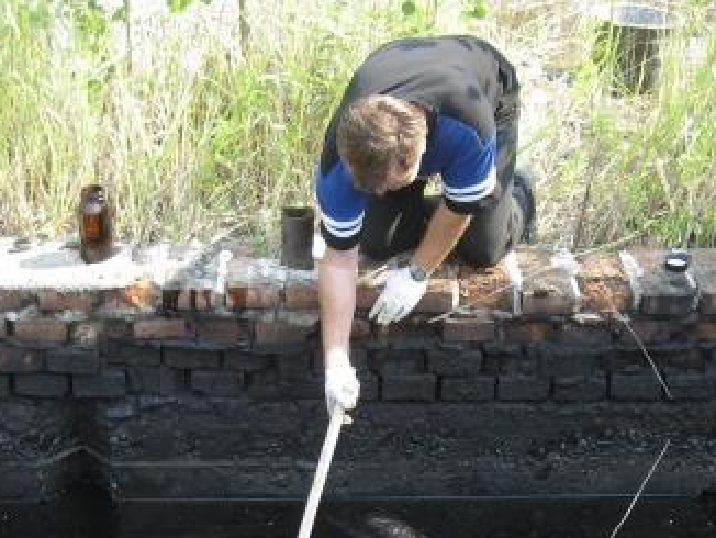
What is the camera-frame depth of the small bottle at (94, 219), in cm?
413.7
